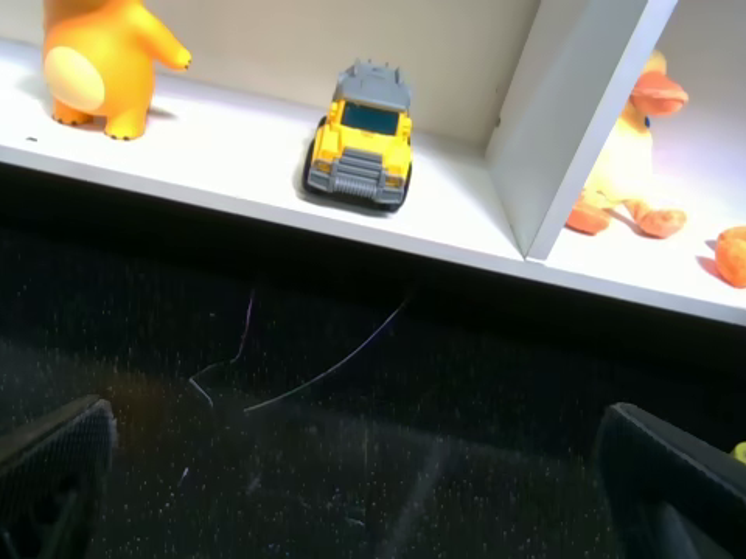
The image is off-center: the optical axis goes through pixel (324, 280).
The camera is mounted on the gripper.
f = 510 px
1. Roughly where is the soft duck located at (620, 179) relative to the camera, in centimetres? Use x forward, y left, z up for the axes and give x, y, z.
(33.7, -20.0, 6.8)
2. so where's the truck relative to the camera? x, y, z please, in centimetres, axes x forward, y left, z up.
(27.0, -1.8, 6.3)
3. Estimate the offset from the camera to the orange toy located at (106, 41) in centimetres, expressed along x forward, y left, z up.
(28.7, 12.5, 13.7)
